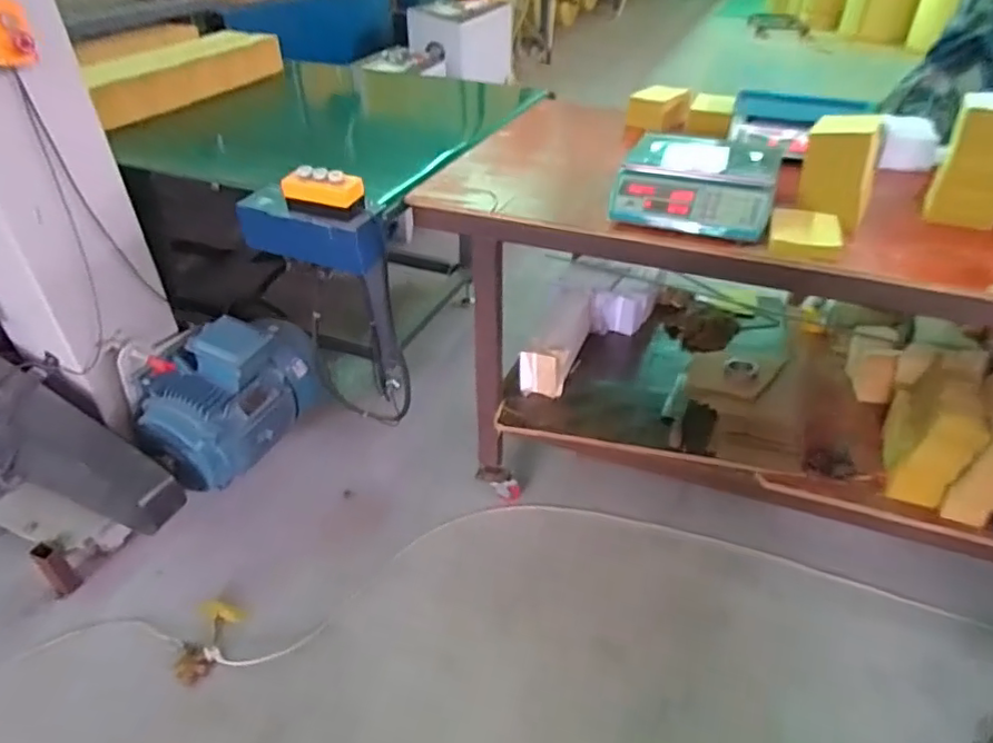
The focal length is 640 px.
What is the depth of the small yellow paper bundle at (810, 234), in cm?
120.4
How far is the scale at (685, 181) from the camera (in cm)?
132.3
